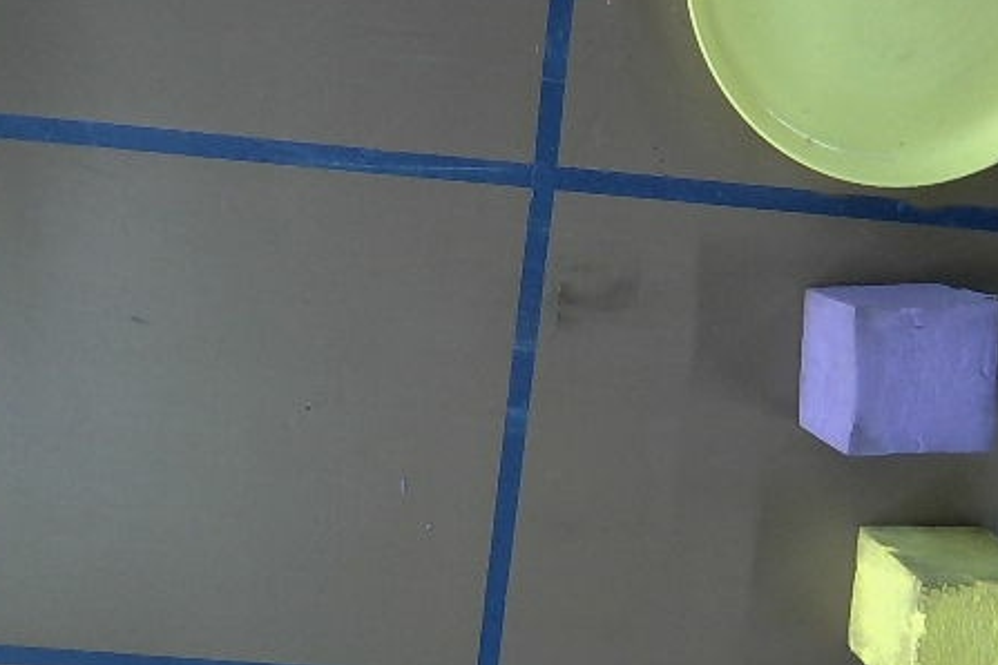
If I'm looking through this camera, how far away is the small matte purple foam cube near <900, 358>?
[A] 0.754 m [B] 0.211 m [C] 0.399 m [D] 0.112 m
[C]
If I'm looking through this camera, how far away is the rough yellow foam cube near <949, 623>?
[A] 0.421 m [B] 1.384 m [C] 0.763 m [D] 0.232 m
[A]
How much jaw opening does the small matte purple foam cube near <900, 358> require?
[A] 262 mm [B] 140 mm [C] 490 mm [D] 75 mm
[D]
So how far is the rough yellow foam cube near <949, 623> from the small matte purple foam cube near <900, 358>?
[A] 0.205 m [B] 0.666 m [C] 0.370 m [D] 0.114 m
[D]
